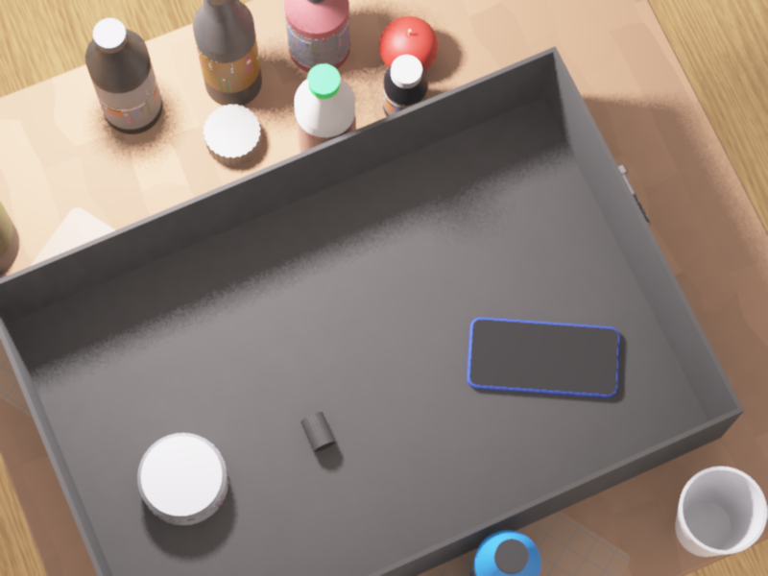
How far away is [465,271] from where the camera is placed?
1.886m

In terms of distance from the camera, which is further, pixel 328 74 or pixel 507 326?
pixel 507 326

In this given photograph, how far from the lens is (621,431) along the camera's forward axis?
1841 mm

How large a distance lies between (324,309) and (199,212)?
16.4 cm

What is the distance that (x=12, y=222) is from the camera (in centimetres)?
186.6

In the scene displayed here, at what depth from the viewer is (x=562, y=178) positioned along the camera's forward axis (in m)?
1.916

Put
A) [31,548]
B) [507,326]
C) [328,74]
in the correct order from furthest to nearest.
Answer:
[31,548]
[507,326]
[328,74]

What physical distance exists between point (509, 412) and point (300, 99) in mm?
369

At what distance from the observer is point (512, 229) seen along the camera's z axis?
74.78 inches

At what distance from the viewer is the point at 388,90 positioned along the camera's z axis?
1871 millimetres

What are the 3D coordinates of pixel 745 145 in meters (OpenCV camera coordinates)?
(0.543, -0.214, 2.816)

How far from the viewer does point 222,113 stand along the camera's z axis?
190.7cm

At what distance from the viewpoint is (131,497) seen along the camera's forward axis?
1.818 meters

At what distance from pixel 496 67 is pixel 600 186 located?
0.601 feet

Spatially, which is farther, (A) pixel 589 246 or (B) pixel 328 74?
(A) pixel 589 246

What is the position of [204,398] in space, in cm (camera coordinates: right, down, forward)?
(-17.7, 10.9, 184.7)

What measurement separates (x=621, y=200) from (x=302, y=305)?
333 mm
